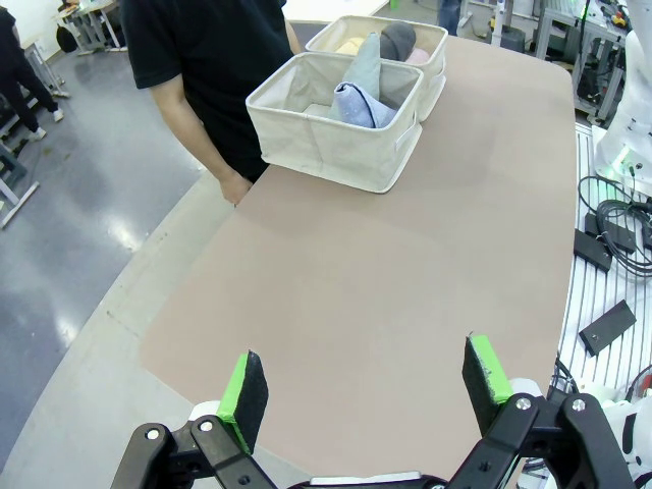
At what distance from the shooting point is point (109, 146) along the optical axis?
2.412 m

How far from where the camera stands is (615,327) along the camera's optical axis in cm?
56.7

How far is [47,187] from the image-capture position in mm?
2282

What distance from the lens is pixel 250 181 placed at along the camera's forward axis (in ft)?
3.160

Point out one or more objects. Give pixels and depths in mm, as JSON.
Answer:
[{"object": "bins", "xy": [346, 113], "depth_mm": 545}]

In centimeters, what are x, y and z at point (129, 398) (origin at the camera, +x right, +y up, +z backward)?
(-83.3, -64.7, -134.0)

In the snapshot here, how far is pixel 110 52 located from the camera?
366.2 centimetres

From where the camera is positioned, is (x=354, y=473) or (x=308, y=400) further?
(x=308, y=400)

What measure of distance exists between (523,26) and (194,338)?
4.080m

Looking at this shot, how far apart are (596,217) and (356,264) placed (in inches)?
24.96

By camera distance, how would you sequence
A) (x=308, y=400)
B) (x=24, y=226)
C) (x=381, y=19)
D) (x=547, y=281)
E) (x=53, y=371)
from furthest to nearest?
(x=24, y=226) → (x=53, y=371) → (x=381, y=19) → (x=547, y=281) → (x=308, y=400)

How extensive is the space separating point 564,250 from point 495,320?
19.8cm

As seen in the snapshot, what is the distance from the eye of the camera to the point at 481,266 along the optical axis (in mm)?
547

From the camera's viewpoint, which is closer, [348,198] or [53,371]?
[348,198]

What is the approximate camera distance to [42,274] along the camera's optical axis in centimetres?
180.5

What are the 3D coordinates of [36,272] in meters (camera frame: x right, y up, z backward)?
(-1.818, -0.155, -1.825)

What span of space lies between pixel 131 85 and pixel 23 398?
9.264ft

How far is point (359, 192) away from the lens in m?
0.658
